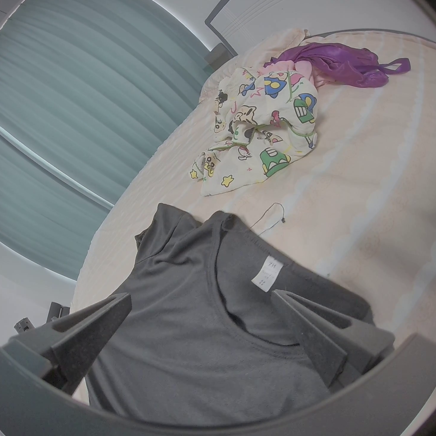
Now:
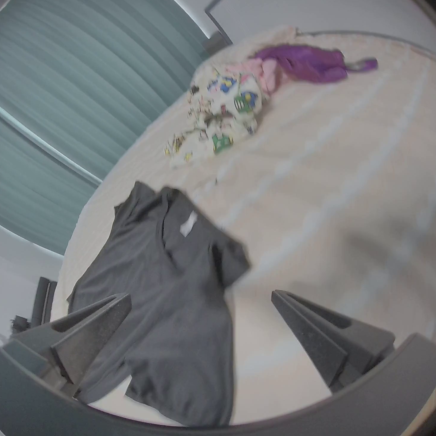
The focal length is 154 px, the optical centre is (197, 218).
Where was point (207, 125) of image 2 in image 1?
[249, 139]
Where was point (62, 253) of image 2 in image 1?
[75, 278]
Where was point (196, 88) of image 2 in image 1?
[224, 96]
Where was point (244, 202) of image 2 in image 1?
[337, 254]
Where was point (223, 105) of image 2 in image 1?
[275, 112]
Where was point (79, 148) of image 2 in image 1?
[88, 172]
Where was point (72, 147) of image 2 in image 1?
[81, 171]
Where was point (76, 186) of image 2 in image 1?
[87, 211]
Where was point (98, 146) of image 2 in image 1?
[108, 169]
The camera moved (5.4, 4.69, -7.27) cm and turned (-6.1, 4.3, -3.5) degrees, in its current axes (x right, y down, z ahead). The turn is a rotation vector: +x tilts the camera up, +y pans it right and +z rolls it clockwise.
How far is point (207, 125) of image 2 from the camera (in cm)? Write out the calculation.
Match in image 1: (249, 139)
Lens distortion: too large to triangulate
Depth by eye: about 29.0 cm
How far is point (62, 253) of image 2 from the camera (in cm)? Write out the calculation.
Match in image 1: (75, 278)
Lens distortion: too large to triangulate
Depth by eye: about 194.4 cm
